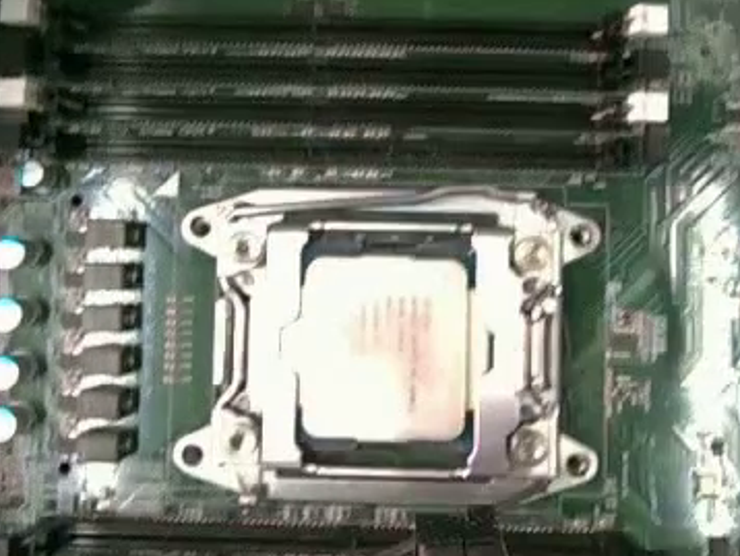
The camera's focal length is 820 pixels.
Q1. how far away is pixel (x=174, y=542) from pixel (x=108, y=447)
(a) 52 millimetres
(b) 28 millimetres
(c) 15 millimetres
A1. (b)

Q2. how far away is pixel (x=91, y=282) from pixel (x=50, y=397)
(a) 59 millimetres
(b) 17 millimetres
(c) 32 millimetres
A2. (c)

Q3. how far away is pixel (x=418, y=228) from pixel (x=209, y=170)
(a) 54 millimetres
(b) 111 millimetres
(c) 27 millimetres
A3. (a)

